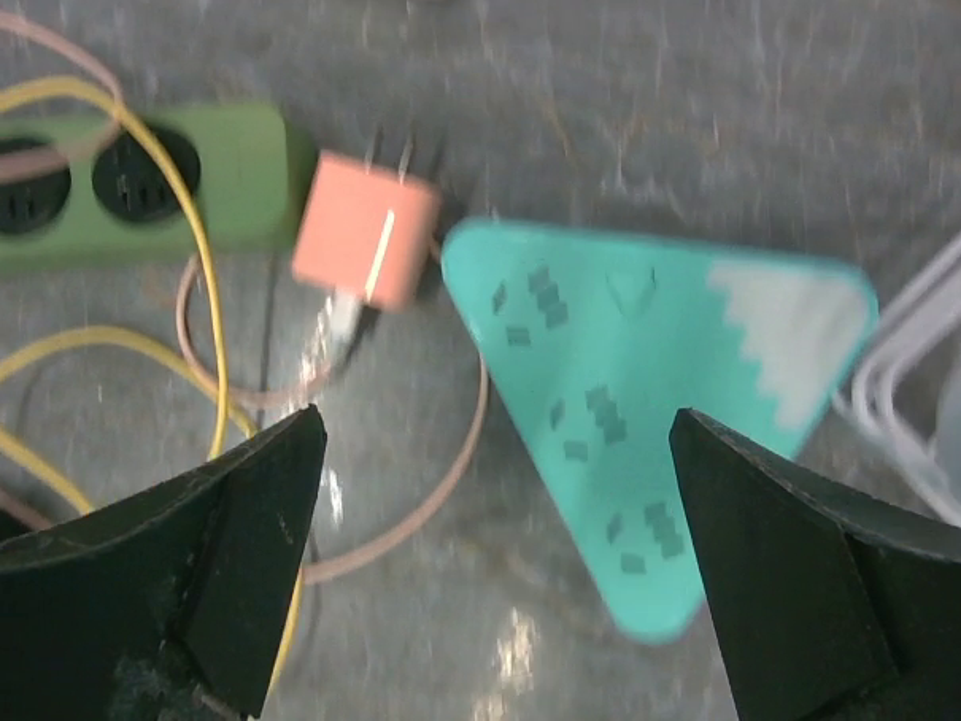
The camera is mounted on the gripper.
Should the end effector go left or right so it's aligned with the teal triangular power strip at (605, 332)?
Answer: From the hand's current position, the teal triangular power strip at (605, 332) is to the right.
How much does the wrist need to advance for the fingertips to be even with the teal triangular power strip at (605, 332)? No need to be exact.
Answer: Only counting the approach direction, the teal triangular power strip at (605, 332) is forward of the fingertip plane by 5 centimeters.
